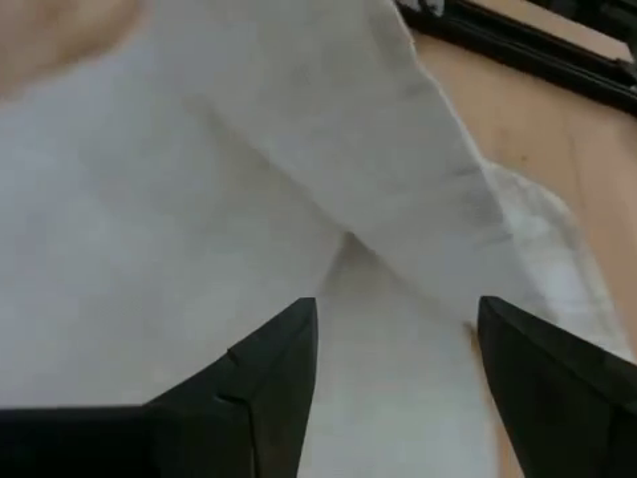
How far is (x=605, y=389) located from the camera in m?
0.060

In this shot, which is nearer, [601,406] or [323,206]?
[601,406]

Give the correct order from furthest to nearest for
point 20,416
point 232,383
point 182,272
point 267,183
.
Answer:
point 267,183, point 182,272, point 232,383, point 20,416

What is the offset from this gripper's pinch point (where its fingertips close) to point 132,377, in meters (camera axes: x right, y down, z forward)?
(-0.111, 0.049, 0.111)

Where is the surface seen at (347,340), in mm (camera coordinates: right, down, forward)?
(17, 60, 253)

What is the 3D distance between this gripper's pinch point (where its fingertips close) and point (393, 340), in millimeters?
161

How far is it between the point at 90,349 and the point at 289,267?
4.42 inches

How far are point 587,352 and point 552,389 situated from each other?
0.41 inches

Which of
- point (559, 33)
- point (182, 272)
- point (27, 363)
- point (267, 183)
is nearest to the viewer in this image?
point (27, 363)

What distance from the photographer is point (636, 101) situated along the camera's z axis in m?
0.480

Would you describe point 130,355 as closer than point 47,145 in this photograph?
Yes

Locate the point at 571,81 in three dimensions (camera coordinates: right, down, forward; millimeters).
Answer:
(296, -184, 477)

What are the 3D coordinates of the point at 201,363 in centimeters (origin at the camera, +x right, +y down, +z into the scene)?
(-6.0, 6.5, 23.0)

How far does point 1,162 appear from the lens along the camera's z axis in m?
0.262

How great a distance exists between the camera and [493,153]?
38.2 cm

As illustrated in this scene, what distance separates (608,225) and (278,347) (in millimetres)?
400

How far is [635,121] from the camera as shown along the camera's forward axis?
48.0 cm

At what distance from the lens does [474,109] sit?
40.7 cm

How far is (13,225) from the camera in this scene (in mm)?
246

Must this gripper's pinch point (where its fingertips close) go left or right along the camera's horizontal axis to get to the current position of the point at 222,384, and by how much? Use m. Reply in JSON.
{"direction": "left", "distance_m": 0.034}

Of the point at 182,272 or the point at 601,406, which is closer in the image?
the point at 601,406

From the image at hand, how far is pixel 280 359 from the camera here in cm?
7.5

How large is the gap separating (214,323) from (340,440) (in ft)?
0.301

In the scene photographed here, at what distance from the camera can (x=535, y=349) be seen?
7.4 cm

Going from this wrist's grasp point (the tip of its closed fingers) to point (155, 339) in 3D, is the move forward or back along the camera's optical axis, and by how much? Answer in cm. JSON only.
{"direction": "forward", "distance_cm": 12.3}

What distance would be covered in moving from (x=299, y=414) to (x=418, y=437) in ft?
0.563

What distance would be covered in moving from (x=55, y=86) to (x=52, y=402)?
0.204 metres
